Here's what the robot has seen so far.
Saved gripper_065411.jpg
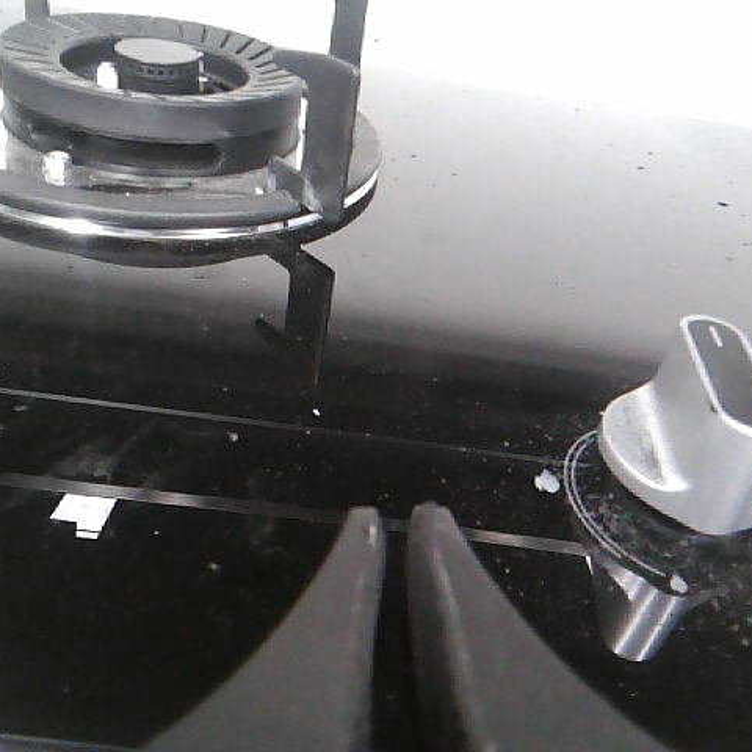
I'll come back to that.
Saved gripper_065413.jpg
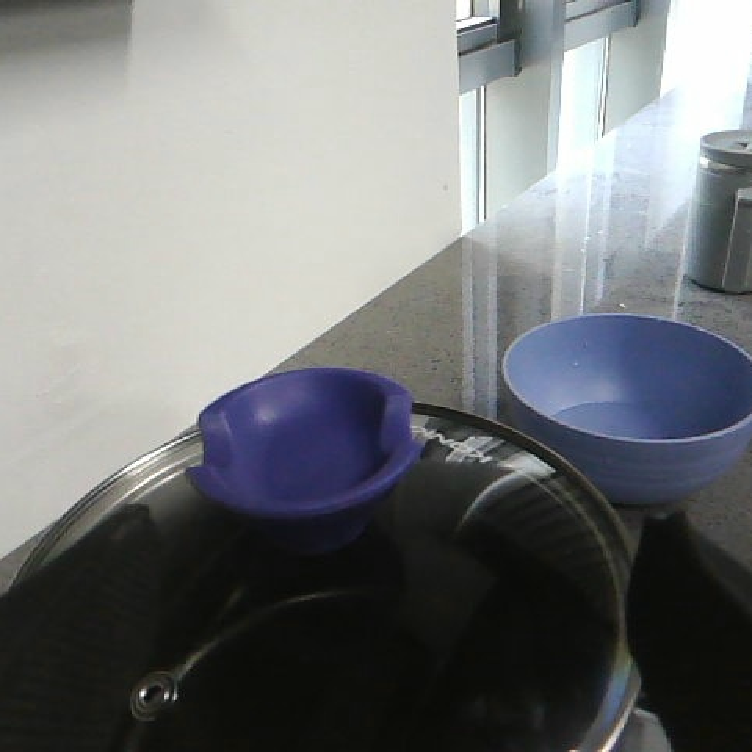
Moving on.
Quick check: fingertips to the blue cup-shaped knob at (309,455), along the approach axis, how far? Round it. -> 8 centimeters
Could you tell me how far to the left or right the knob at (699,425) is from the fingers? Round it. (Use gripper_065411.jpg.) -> Right by 6 centimeters
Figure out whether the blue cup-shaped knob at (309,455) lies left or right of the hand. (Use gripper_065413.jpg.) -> Left
